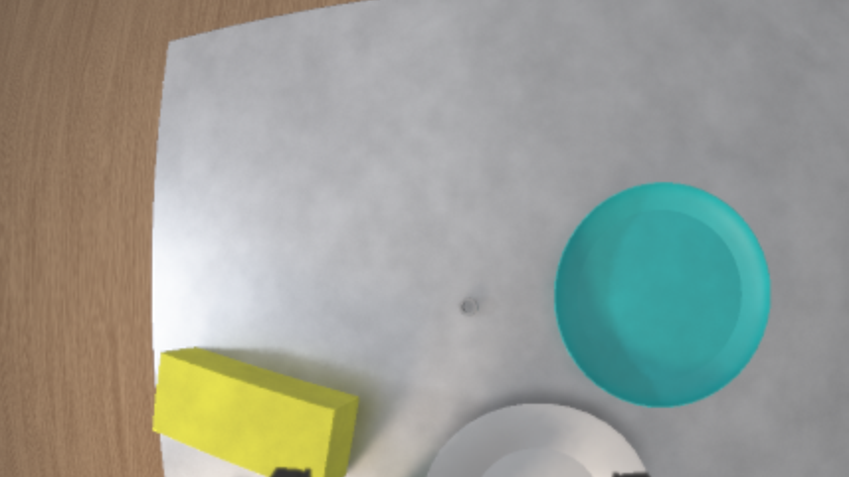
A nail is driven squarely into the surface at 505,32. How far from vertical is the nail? 0°
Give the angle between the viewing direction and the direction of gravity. 14°
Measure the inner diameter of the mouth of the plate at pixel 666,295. 0.157 m
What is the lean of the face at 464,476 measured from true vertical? 67°
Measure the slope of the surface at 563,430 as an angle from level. 21°
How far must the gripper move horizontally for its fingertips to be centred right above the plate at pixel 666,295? 0.119 m
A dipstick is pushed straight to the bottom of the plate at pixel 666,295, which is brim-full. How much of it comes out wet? 0.017 m
